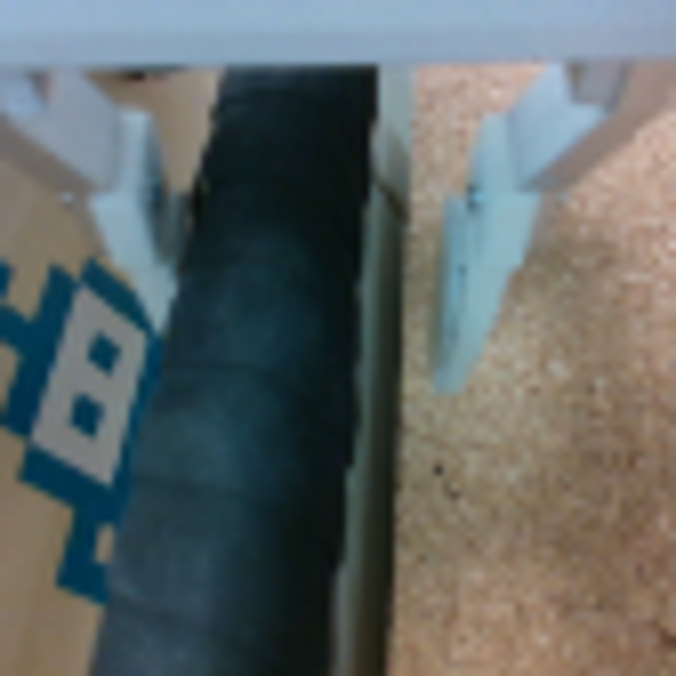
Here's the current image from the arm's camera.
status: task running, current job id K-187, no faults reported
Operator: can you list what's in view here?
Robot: there's a long dark ridged tube-like thing, a blue blocky design on a tan surface, a speckled brown surface, and pale gripper fingers with a light bar along the top.
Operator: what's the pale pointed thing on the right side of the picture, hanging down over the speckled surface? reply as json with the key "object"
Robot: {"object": "gripper finger"}
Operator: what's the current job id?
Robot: K-187
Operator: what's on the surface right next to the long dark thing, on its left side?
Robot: a blue pixel-style design
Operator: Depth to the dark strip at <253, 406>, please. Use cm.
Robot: Approx. 12.3 cm
